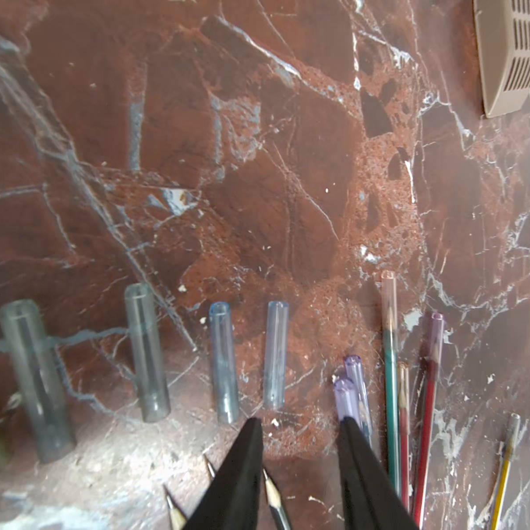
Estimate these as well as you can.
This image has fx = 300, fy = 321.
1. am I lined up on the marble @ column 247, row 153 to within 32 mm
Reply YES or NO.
NO
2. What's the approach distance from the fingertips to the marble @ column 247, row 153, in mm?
Looks like 77 mm.
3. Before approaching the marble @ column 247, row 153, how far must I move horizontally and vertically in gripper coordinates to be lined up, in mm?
Go 23 mm left and 69 mm up.
